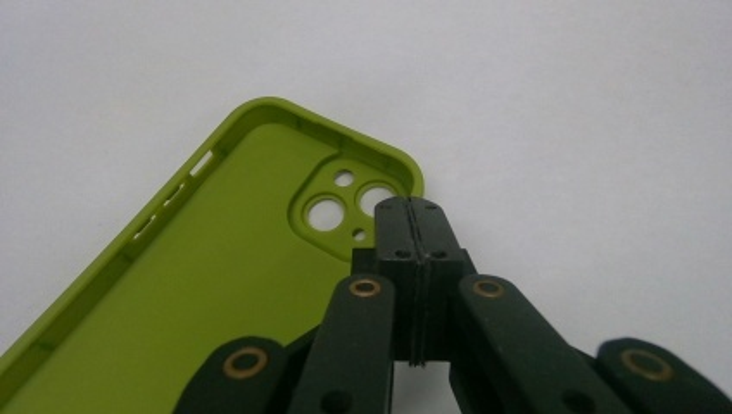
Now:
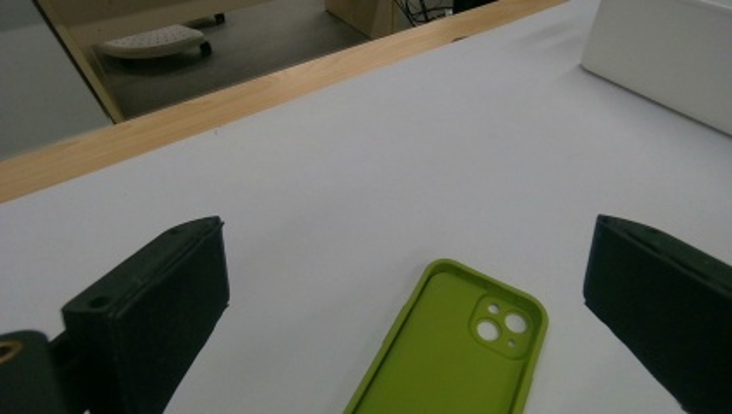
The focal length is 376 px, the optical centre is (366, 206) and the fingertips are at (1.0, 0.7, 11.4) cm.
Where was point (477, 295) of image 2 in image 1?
[319, 158]
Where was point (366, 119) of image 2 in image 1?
out of view
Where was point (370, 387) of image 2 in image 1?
[91, 303]
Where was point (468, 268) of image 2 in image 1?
[308, 112]
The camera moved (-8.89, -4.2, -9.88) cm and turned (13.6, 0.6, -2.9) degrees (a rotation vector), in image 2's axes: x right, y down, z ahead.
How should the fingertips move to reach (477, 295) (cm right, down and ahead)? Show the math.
Same point in image 1: (319, 158)
Lens distortion: small
Without the rotation = (319, 158) rotated by (-13.6, -0.6, 2.9) degrees = (315, 245)
Parallax in x = 315 - 477 = -162 px
Pixels from centre = 315 - 366 = -51 px
Depth = (focal length * move right - pixels from centre * move ahead) / parallax = (376 * (-8.89) - (-51) * (-9.88)) / (-162) = (-3342.64 - 503.88) / (-162) = -3846.52 / (-162) = 23.7 cm
Right of the camera = (x - centre x) * depth / focal length = (477 - 366) * 23.7 / 376 = 7.0 cm
Down from the camera = (y - centre y) * depth / focal length = (295 - 206) * 23.7 / 376 = 5.6 cm
Offset = (right, down, depth) - fingertips = (7.0, 5.6, 23.7) - (1.0, 0.7, 11.4) = (6.0, 4.9, 12.3) cm
Is that point where the fingertips would close? no
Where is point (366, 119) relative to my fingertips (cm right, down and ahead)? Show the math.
Same point in image 1: out of view, so can't triangulate
Depth by eye ≈ 36.5 cm
Right of the camera = (x - centre x) * depth / focal length = (366 - 366) * 36.5 / 376 = 0.0 cm
Down from the camera = (y - centre y) * depth / focal length = (119 - 206) * 36.5 / 376 = -8.4 cm
Offset = (right, down, depth) - fingertips = (0.0, -8.4, 36.5) - (1.0, 0.7, 11.4) = (-1.0, -9.1, 25.1) cm
Is that point where the fingertips would close? no
